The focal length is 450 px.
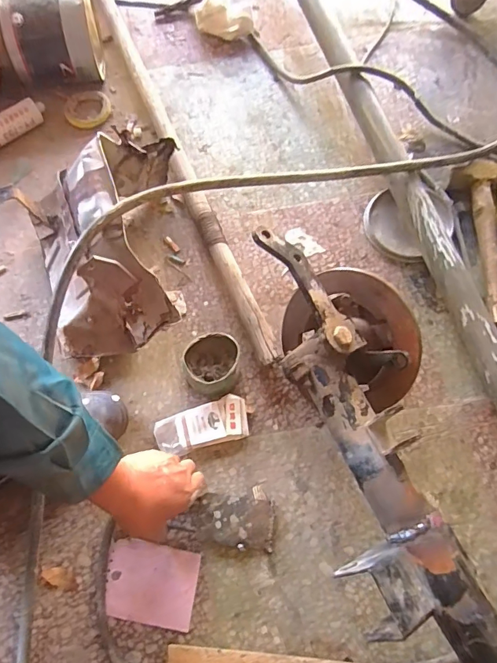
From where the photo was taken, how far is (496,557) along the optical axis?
0.614 m

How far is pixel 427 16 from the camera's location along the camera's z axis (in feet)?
3.502

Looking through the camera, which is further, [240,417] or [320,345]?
[240,417]

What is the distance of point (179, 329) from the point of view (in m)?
0.735

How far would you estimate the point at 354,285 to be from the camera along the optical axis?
605mm

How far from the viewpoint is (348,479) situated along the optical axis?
0.647 metres

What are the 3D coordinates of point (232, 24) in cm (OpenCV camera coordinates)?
(-3.9, -65.2, 100.2)

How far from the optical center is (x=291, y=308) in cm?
67.2

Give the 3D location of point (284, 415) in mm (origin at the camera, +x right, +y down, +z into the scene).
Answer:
(53, 131, 682)

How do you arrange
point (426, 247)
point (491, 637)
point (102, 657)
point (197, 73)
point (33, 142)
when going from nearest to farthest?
1. point (491, 637)
2. point (102, 657)
3. point (426, 247)
4. point (33, 142)
5. point (197, 73)

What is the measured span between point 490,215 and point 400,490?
54.6 cm

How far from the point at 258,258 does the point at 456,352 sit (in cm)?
35.7

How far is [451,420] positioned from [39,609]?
64.4cm

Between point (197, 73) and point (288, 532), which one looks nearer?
point (288, 532)

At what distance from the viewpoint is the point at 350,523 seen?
623mm

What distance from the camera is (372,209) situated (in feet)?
2.776

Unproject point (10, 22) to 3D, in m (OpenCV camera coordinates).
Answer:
(-0.439, -0.561, 0.826)

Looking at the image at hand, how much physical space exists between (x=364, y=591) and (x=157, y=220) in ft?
2.226

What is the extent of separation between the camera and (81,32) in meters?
0.849

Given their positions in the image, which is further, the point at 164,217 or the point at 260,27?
the point at 260,27

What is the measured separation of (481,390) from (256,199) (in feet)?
1.641

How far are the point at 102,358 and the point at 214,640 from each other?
1.412ft

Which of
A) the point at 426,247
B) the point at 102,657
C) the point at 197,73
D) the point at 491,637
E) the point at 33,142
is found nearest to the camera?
the point at 491,637
